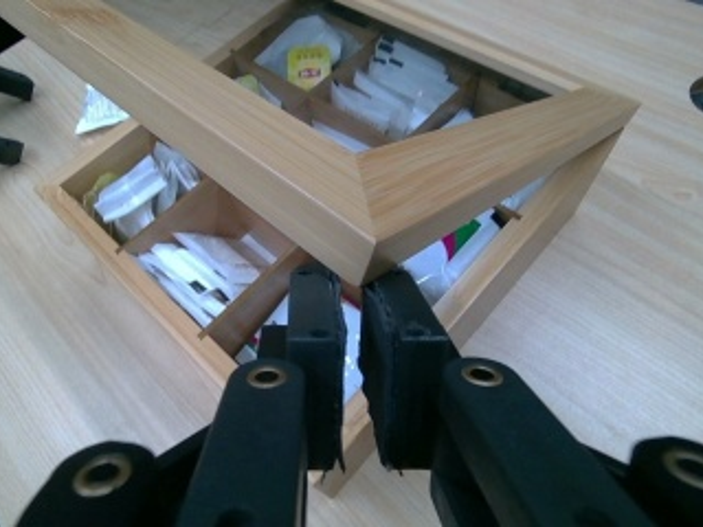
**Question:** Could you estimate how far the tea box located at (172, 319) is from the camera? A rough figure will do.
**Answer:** 0.21 m.

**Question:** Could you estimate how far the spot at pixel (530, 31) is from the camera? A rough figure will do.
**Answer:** 0.41 m.

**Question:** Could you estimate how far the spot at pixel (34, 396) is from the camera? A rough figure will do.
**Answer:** 0.27 m.

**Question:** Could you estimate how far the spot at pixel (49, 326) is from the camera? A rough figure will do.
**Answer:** 0.30 m.

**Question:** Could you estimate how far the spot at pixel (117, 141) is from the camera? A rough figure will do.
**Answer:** 0.27 m.

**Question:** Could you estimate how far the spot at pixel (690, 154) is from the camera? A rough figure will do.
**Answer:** 0.33 m.

